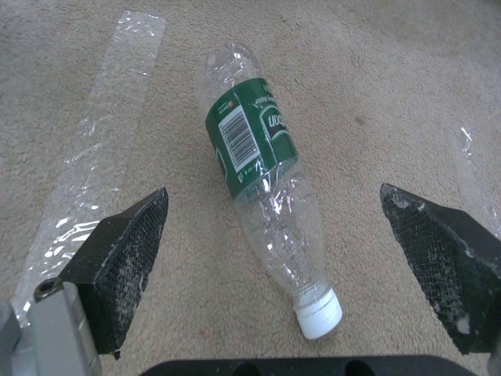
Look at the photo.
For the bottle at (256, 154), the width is 2.2 inches.
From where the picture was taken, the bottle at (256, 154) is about 7.1 inches away.
